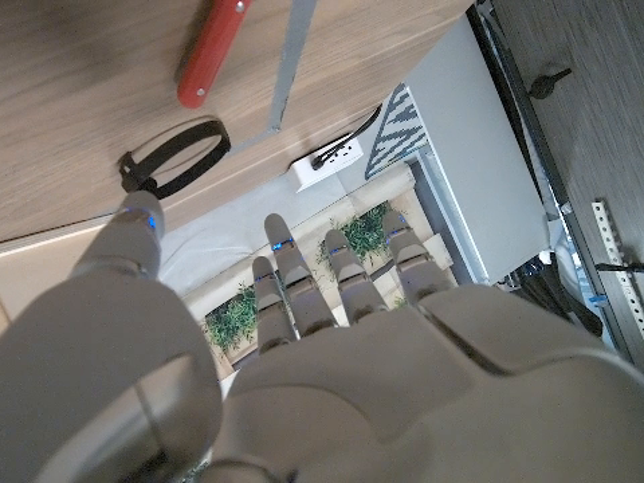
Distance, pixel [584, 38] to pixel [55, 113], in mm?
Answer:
1785 millimetres
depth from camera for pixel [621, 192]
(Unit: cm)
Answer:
149.3 centimetres
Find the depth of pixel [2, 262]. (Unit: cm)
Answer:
23.5 centimetres
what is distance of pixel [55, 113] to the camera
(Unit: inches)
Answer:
5.7 inches
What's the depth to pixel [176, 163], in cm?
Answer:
27.2 centimetres
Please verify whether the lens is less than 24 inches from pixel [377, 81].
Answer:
Yes
